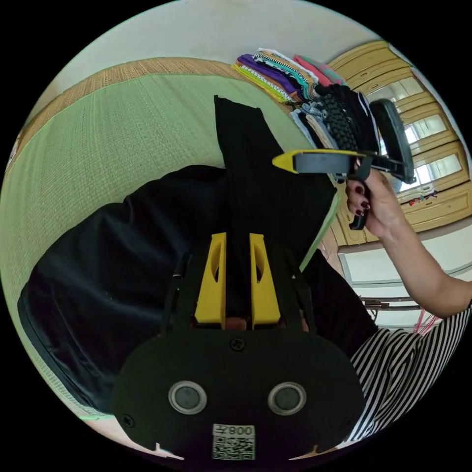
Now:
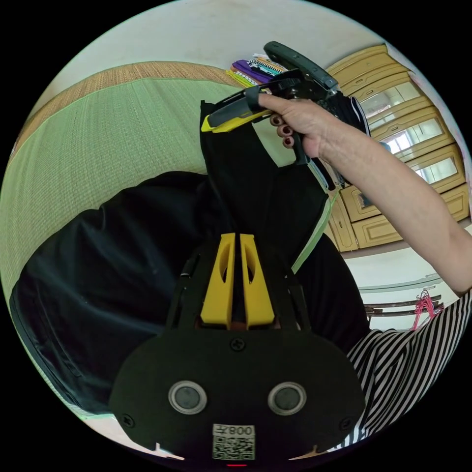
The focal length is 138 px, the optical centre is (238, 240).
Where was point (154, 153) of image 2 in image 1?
[172, 147]
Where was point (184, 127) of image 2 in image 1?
[199, 121]
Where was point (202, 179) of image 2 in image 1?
[223, 172]
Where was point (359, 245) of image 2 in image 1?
[367, 239]
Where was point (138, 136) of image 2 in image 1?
[154, 130]
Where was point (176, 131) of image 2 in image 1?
[191, 125]
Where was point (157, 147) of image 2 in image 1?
[174, 141]
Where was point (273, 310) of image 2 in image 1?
moved
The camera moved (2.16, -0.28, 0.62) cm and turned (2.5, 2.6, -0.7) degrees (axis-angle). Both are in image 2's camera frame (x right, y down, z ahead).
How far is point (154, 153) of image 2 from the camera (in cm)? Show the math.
In image 1: (172, 147)
Lens distortion: too large to triangulate
Depth ≈ 15.9 cm
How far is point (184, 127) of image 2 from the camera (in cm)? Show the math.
In image 1: (199, 121)
Lens distortion: too large to triangulate
Depth ≈ 19.5 cm
